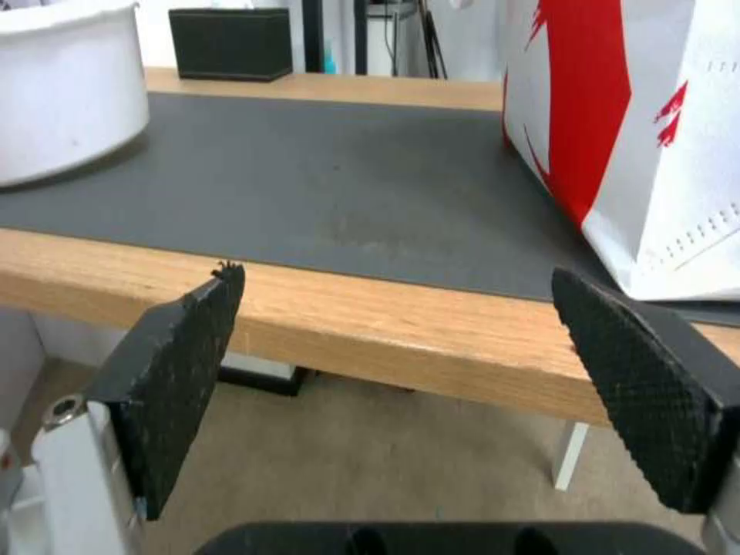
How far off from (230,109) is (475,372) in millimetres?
506

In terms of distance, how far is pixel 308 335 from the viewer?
0.755ft

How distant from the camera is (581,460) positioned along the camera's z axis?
1076 mm

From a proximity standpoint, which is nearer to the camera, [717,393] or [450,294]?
[717,393]

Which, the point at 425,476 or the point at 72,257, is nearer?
the point at 72,257

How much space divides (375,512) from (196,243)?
2.758 ft

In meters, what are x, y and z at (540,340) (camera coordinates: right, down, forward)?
(0.100, 0.029, 0.219)

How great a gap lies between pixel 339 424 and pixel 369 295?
975 millimetres

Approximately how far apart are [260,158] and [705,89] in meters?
0.372

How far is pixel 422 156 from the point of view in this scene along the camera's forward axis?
42.0cm

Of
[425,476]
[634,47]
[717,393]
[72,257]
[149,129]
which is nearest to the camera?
[717,393]

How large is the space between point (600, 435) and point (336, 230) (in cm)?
117.9

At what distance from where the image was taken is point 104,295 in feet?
0.851

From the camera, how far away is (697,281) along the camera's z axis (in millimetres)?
225

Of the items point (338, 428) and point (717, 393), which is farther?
point (338, 428)

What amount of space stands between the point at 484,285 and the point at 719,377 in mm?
177

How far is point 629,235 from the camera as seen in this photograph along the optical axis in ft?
0.732

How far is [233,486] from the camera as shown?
101.4 centimetres

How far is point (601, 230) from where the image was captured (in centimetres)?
23.5

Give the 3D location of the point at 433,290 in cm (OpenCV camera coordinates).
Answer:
(4.2, 0.7, 24.8)

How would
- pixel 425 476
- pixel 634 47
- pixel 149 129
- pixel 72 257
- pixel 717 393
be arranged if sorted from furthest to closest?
pixel 425 476, pixel 149 129, pixel 72 257, pixel 634 47, pixel 717 393

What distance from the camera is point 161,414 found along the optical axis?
80mm

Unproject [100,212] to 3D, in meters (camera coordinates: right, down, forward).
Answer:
(-0.238, -0.041, 0.328)
